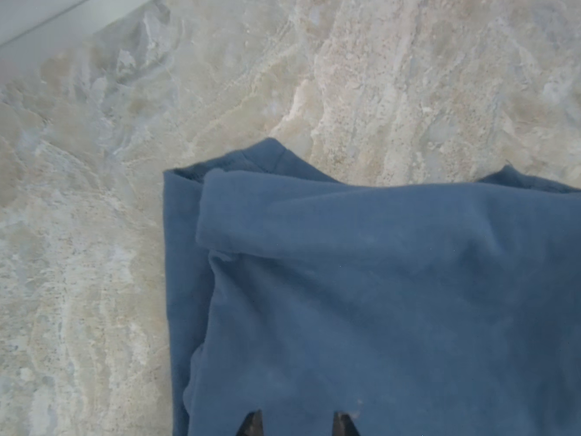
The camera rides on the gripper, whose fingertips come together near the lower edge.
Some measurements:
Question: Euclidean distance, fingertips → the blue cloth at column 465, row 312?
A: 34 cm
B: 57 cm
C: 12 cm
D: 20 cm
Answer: C

